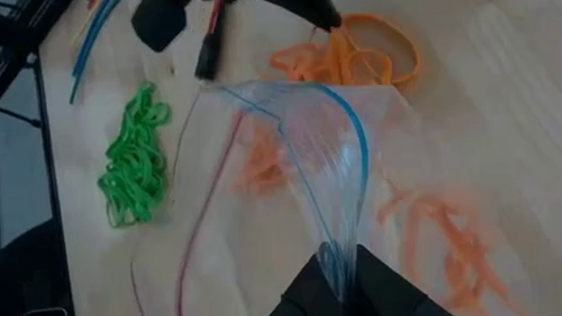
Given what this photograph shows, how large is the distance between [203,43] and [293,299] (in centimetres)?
35.7

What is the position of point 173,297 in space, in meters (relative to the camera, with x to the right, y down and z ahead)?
(-0.097, 0.126, 0.380)

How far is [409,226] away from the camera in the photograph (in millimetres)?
257

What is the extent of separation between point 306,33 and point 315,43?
1.5cm

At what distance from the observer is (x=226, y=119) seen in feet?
1.241

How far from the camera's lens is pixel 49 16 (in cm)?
62.3

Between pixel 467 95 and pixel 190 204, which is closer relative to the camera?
pixel 467 95

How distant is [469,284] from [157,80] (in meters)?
0.356

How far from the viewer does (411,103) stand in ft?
0.898

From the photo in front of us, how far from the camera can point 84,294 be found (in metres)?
0.468

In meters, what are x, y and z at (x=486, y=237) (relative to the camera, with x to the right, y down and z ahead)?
(0.116, 0.044, 0.229)

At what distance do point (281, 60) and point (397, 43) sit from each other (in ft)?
0.321

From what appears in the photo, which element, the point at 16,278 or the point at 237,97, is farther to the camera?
the point at 16,278

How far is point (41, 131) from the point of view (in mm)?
603

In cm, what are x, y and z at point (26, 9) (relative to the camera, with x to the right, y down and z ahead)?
(-36.2, -21.0, 63.3)

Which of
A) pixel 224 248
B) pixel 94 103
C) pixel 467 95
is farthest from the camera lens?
pixel 94 103

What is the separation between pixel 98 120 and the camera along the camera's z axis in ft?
1.674

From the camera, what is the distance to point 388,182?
270 millimetres

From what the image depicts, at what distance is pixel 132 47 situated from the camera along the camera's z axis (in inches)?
19.37

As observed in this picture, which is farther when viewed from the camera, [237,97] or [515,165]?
[237,97]

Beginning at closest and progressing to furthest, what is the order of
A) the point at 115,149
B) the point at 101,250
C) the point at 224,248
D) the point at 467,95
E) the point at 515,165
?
the point at 515,165 → the point at 467,95 → the point at 224,248 → the point at 115,149 → the point at 101,250

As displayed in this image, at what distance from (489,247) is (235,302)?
0.196 m

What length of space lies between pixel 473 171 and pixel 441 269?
60 mm
